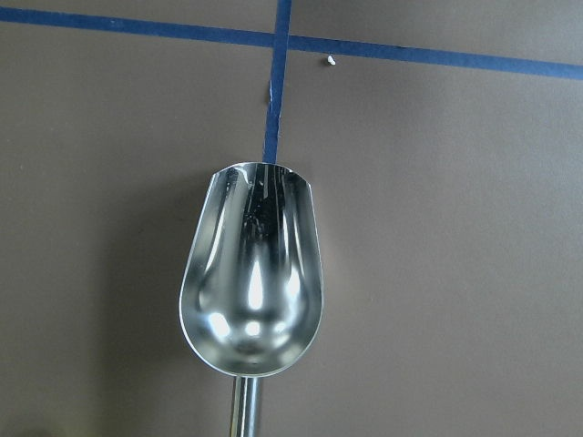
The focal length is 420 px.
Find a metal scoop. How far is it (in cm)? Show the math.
Position in the image: (251, 291)
Endpoints: (179, 299), (322, 299)
Size in the image = 322 - 179 = 143 px
Physical size ≈ 9.8 cm
Distance from the camera = focal length * physical size / size in the image = 420 * 9.8 / 143 = 28.8 cm
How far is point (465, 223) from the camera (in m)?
0.324
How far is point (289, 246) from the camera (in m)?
0.304
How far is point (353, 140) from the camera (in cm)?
31.7
